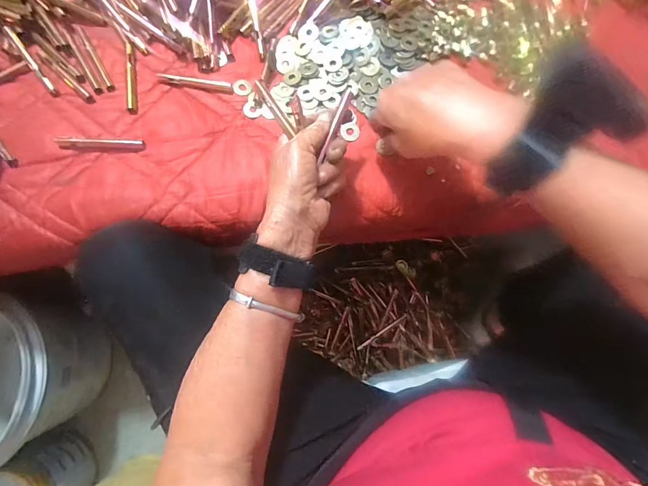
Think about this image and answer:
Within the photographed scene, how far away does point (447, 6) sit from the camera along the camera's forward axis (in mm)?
444

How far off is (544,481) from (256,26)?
0.50m

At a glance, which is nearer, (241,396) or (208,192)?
(241,396)

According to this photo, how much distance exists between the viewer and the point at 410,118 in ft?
0.92

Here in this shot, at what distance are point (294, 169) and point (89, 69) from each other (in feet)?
0.98

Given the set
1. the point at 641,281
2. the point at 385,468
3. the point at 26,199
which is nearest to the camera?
the point at 641,281

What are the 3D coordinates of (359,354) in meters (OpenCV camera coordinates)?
(0.061, 0.199, 0.645)

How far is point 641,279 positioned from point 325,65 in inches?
13.84

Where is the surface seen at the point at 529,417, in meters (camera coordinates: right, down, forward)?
(0.183, 0.156, 0.333)

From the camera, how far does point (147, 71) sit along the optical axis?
0.40 m

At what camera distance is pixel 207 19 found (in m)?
0.39

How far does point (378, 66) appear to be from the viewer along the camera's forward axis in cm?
41.4

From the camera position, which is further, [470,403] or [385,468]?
[470,403]

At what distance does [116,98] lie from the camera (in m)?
0.38

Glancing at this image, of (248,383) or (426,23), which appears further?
(426,23)

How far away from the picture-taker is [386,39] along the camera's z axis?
41.3cm

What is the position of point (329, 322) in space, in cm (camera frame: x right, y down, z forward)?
(0.8, 14.5, 65.3)

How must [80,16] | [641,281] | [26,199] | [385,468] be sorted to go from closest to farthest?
1. [641,281]
2. [385,468]
3. [26,199]
4. [80,16]

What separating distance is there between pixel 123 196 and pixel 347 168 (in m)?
0.24

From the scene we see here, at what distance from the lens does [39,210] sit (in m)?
0.35

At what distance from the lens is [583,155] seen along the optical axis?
235 millimetres

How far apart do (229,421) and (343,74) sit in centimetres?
37.1

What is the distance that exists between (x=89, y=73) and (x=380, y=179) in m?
0.36
